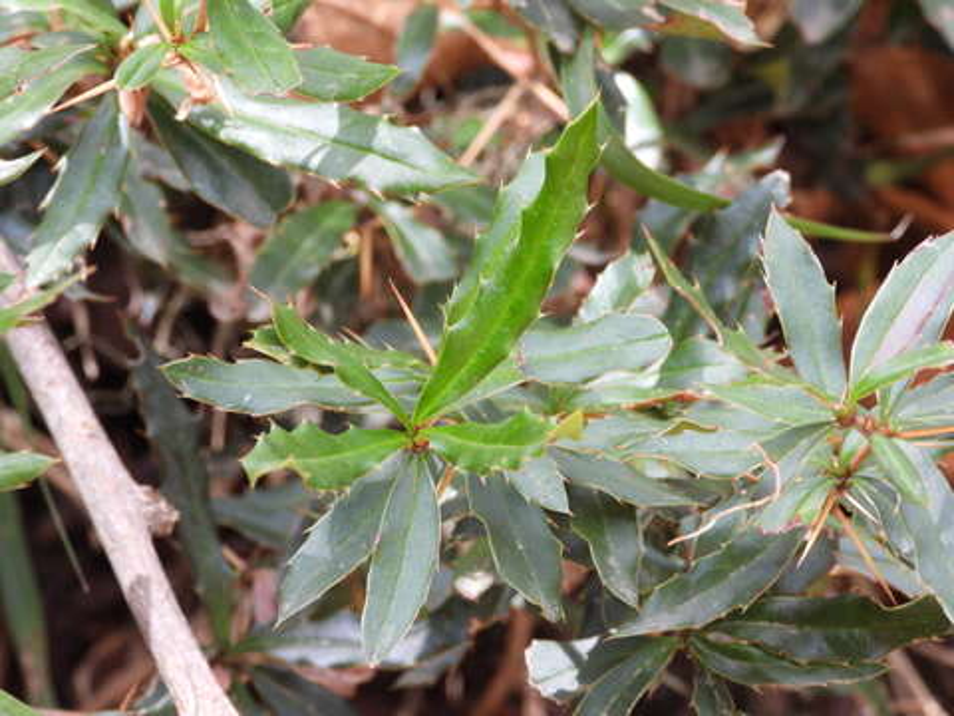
Input: distance from camera to the dark green leaf at <326, 140>?
Output: 0.238 m
Input: What is the distance between the camera and the thin stick at <414, 327>?
Output: 0.230 m
Input: Depth to pixel <249, 178>, please.
Output: 0.260 m
Input: Under 0.38 m from the camera, pixel <175, 18>?
Output: yes
Input: Is pixel <205, 176> or pixel <927, 524> the nearer one?
Output: pixel <927, 524>
